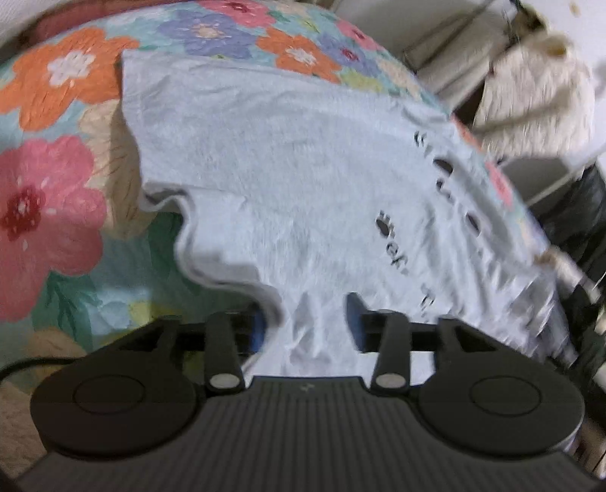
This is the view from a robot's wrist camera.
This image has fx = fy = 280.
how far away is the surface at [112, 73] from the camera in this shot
Estimated at 20.8 cm.
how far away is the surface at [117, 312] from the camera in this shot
Estimated at 14.2 cm.
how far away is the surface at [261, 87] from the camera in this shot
Estimated at 30.5 cm.
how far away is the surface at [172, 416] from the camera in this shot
Estimated at 4.7 cm.
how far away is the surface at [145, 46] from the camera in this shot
Estimated at 24.2 cm.
